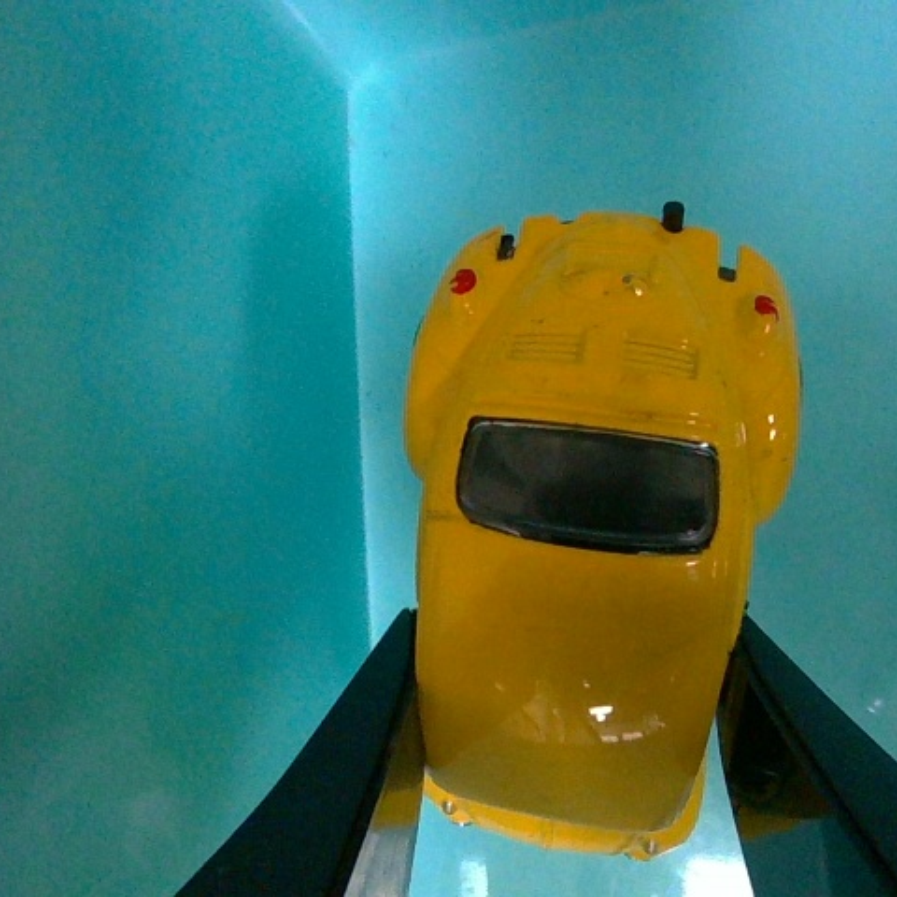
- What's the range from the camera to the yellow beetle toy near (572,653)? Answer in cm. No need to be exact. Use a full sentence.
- The yellow beetle toy near (572,653) has a depth from the camera of 8 centimeters.
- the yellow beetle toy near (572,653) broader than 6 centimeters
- nope
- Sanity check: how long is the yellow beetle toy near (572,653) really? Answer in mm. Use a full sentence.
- The longest visible dimension of the yellow beetle toy near (572,653) is 76 millimeters.
